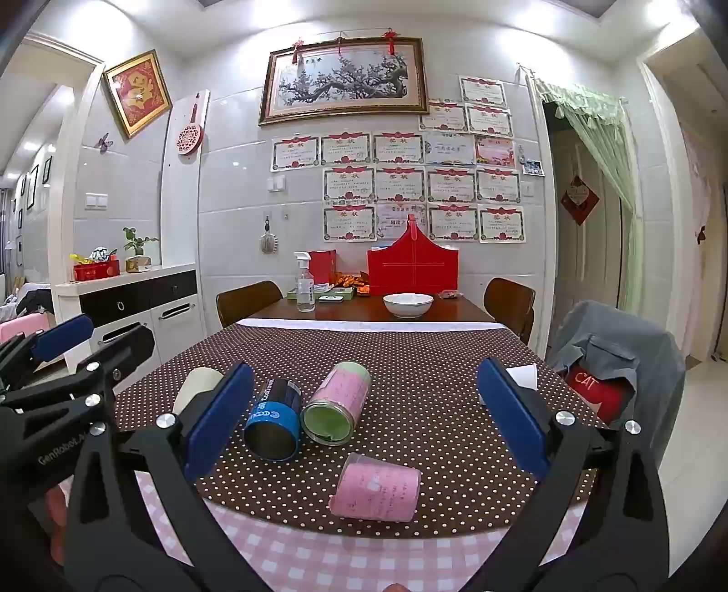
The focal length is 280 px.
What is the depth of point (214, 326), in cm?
160.6
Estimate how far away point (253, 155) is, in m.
1.435
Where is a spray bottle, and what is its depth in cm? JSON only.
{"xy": [305, 284], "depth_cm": 100.5}
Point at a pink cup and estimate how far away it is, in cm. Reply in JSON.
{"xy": [377, 490], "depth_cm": 18.7}
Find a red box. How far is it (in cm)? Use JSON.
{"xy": [412, 269], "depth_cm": 124.4}
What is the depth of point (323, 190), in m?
1.431
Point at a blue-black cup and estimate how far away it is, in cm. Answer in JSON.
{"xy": [272, 421], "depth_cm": 27.0}
